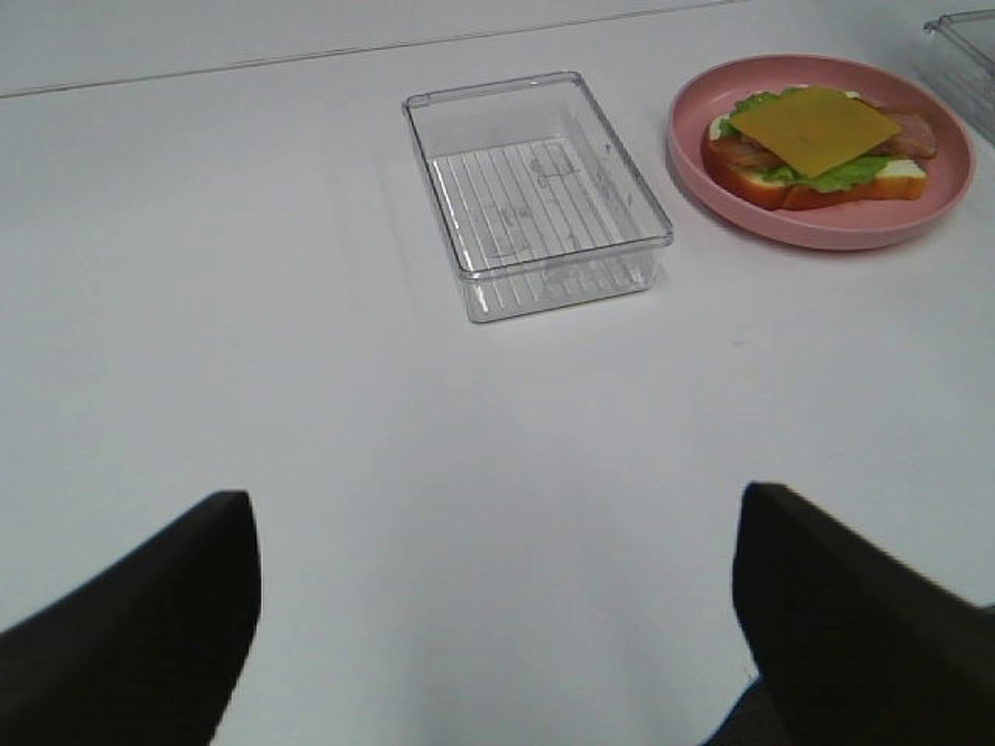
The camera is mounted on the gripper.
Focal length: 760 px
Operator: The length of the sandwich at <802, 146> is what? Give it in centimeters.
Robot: 16 cm.
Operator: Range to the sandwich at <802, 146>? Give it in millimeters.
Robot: 533 mm.
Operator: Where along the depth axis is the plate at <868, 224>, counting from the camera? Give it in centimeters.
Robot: 52 cm.
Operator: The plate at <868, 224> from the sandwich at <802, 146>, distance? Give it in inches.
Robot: 3 in.
